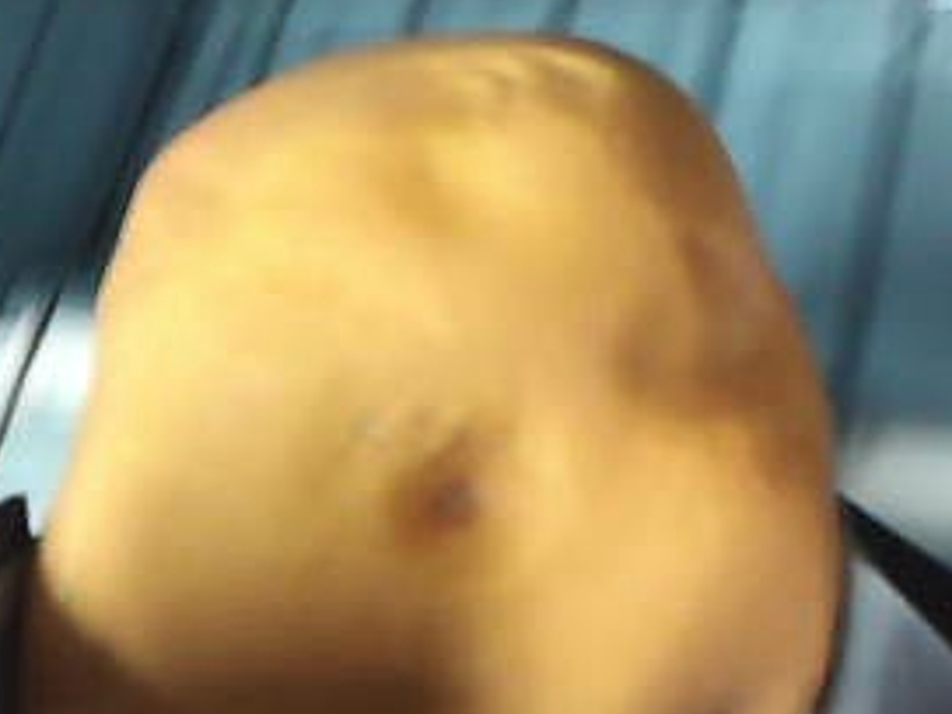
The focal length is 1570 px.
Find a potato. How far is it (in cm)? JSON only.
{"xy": [432, 558], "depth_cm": 9.9}
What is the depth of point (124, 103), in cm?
30.4
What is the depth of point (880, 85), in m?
0.245
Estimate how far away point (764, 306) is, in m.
0.112
